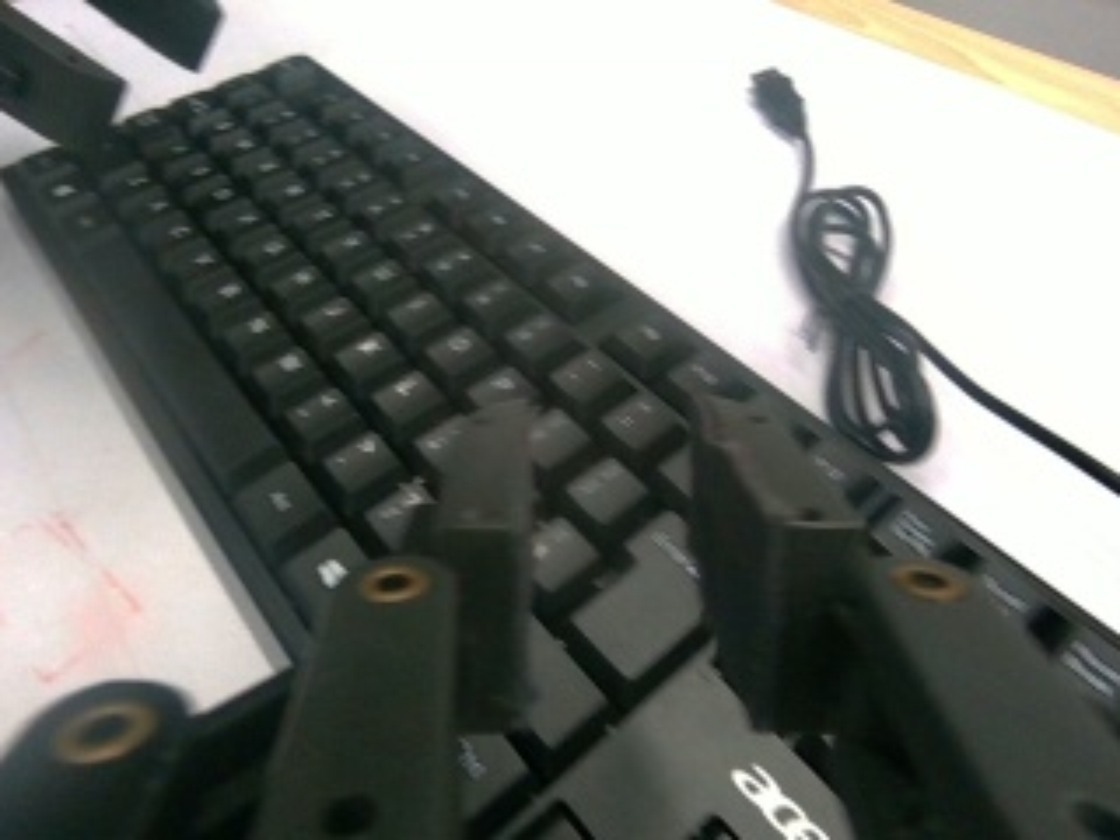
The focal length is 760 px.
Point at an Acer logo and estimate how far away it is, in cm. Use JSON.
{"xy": [754, 782], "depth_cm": 13.3}
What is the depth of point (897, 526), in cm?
16.0
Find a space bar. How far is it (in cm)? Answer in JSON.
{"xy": [229, 435], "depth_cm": 18.4}
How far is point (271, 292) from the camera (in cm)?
21.8
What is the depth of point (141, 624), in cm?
17.2
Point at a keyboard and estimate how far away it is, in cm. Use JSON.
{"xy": [327, 295], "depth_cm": 21.5}
